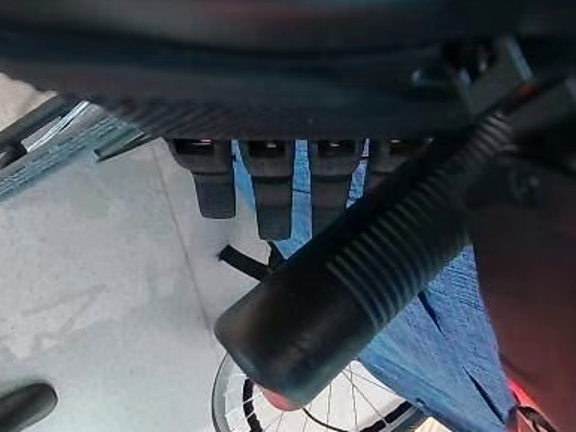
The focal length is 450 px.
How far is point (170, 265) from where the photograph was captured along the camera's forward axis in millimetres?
836

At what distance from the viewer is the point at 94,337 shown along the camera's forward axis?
0.77 metres

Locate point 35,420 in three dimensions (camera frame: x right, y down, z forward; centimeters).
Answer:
(-41.4, 33.4, 70.2)

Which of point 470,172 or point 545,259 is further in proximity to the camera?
point 470,172

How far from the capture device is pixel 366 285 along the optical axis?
0.10 m

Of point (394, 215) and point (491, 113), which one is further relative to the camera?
point (394, 215)

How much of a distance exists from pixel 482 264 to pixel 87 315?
794 mm

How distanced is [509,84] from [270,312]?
6.0 cm

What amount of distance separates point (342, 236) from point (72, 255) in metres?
0.74

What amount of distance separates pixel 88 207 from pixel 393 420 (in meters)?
0.58

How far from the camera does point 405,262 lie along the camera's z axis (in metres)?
0.10

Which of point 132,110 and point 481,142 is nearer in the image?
point 132,110

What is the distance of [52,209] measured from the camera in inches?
28.51

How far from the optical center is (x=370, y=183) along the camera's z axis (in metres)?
0.12

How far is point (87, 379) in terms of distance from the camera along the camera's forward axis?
762 millimetres

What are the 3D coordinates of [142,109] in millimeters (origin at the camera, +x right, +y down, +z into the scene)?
(-21, -15, 67)

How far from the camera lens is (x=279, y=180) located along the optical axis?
128mm
